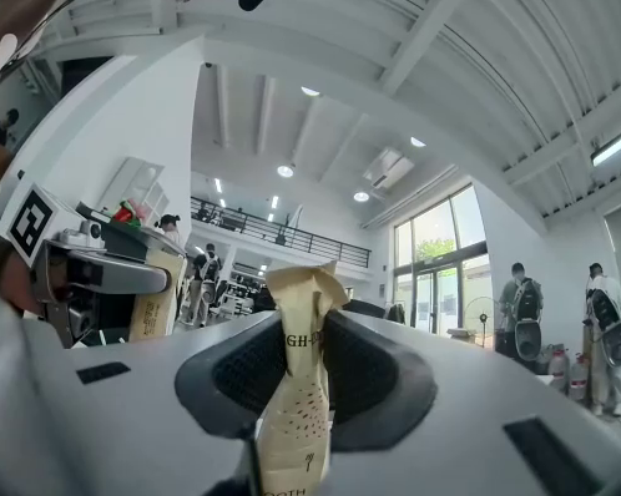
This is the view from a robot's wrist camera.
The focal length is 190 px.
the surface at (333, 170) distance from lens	6770 mm.
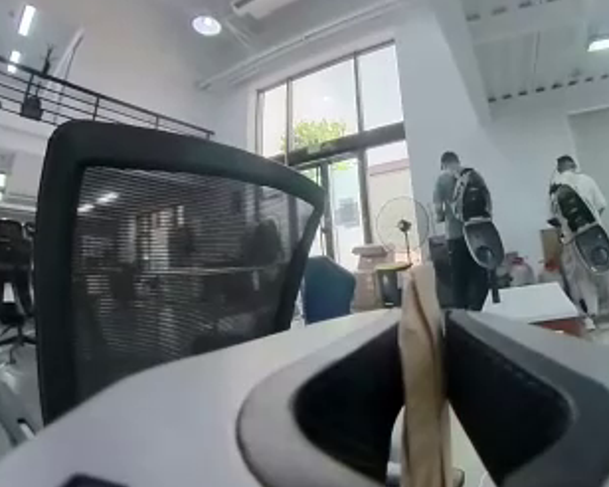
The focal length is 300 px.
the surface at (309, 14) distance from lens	4783 mm.
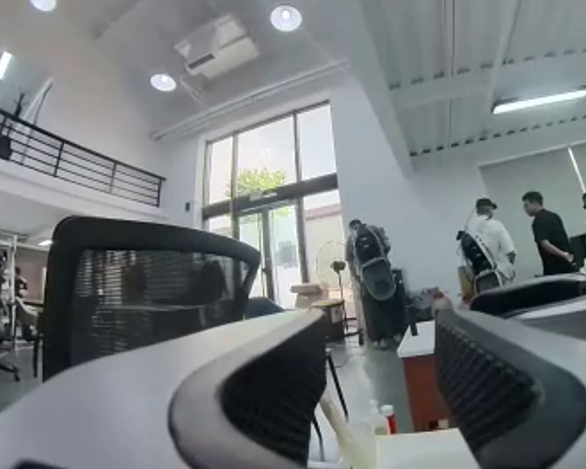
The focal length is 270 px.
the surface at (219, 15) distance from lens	4423 mm.
